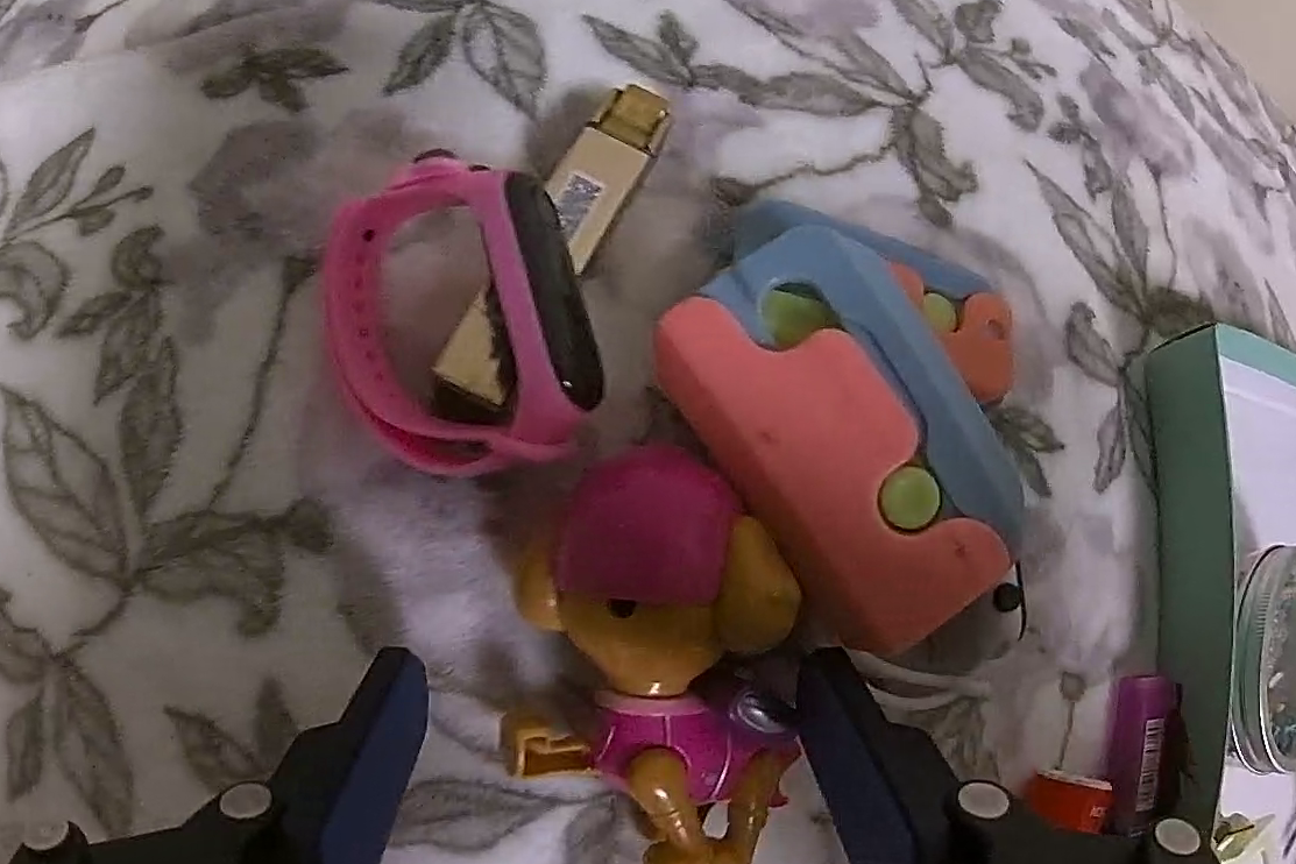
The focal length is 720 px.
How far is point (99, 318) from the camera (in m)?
0.134
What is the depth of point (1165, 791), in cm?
14.0
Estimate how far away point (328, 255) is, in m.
0.130
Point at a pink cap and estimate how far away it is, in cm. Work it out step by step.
Location: (651, 515)
Endpoints: (568, 510), (730, 537)
Span in pixels = √((730 − 568)² + (537 − 510)²) = 164 px
Real span ≈ 2.6 cm
Distance from the camera = focal length × real span / span in pixels = 720 × 2.6 / 164 = 11.4 cm
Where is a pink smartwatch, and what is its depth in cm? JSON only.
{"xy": [535, 305], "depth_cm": 11.0}
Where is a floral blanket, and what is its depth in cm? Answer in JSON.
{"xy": [36, 521], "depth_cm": 12.4}
